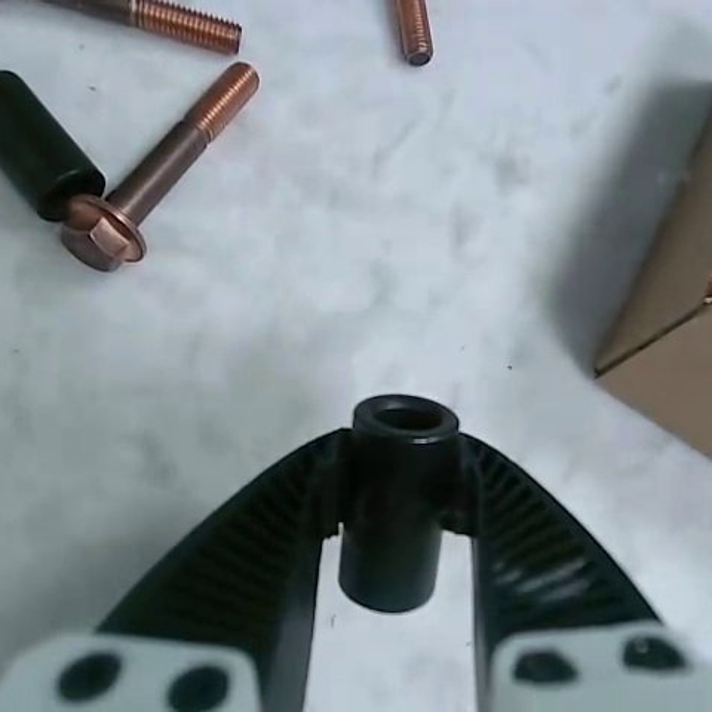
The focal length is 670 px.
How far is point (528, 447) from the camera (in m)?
0.180
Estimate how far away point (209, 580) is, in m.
0.091
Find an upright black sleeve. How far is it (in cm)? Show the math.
Pixel: (401, 506)
Endpoints: (402, 395), (402, 611)
Size in the image = 611 − 395 = 216 px
Physical size ≈ 4.1 cm
Depth = focal length × physical size / size in the image = 670 × 4.1 / 216 = 12.7 cm
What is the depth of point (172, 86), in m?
0.191
